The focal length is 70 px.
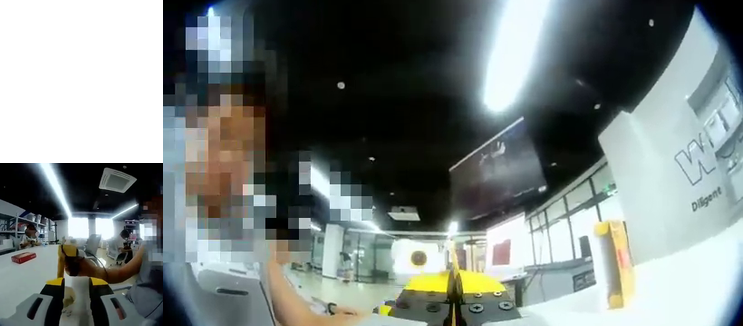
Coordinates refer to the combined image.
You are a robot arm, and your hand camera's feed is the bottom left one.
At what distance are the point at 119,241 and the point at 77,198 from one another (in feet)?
9.065

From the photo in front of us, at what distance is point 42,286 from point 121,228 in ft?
20.421

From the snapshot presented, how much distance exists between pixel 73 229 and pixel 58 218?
57.76 inches

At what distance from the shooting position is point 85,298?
0.607 feet

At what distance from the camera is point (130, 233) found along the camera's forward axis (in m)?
2.432

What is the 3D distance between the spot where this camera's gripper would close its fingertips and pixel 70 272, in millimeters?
119

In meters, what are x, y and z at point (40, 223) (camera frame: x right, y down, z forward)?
(-2.340, -1.220, 3.581)

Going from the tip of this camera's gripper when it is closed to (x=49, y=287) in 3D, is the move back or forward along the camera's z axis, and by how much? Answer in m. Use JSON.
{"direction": "back", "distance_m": 0.052}

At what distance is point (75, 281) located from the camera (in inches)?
11.58

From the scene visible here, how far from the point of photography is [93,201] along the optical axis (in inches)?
128.08

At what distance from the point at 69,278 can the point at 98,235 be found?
100.9cm

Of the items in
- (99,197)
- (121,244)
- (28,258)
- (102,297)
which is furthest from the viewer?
(99,197)

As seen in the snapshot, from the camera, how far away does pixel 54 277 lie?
0.319 m

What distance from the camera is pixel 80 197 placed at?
2895mm

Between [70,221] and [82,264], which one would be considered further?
[70,221]

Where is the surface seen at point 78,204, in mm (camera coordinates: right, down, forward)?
(-151, -2248, 3664)

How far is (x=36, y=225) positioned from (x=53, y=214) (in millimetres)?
1806

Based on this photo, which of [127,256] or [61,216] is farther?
[61,216]

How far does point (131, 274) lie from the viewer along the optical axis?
29.5 centimetres

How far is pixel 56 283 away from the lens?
0.083 m

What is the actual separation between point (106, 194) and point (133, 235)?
2.058m

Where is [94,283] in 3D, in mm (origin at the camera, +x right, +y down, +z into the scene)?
(19, 55, 89)

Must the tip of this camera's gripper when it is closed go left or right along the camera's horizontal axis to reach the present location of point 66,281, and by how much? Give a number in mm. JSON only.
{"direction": "left", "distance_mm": 62}

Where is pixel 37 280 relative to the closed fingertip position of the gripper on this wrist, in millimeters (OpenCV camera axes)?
(-199, 119, 140)

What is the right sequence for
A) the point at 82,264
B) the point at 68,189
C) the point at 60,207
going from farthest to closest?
the point at 60,207
the point at 68,189
the point at 82,264

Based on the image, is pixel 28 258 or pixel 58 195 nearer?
pixel 28 258

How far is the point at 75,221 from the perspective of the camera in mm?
5145
